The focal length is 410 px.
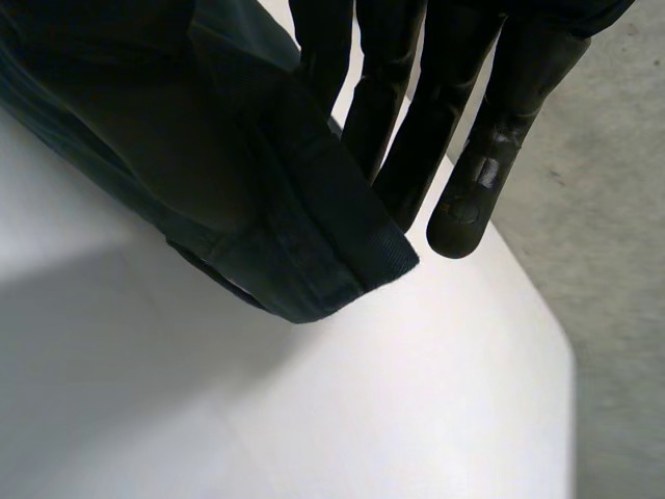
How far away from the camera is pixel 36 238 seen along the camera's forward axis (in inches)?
6.34

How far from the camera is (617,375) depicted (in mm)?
610

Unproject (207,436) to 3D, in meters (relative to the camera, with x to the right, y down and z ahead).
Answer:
(-0.052, 0.081, 0.174)

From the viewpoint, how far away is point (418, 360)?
1.043 feet

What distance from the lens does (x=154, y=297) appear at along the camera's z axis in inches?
7.29

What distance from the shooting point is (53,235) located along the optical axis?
0.544 feet

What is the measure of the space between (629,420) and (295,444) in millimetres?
659

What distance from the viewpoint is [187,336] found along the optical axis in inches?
7.43

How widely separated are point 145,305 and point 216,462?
74 millimetres

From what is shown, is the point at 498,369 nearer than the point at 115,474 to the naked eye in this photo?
No

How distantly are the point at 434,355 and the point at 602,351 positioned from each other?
43.5cm

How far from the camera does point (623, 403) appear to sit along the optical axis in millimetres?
621

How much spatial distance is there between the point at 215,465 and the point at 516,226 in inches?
22.59

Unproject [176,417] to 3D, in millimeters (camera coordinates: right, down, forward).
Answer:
(-63, 71, 168)

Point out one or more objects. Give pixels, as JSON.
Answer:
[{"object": "shorts", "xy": [301, 259]}]

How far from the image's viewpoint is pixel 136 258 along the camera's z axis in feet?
0.615

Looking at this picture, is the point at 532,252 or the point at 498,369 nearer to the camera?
the point at 498,369
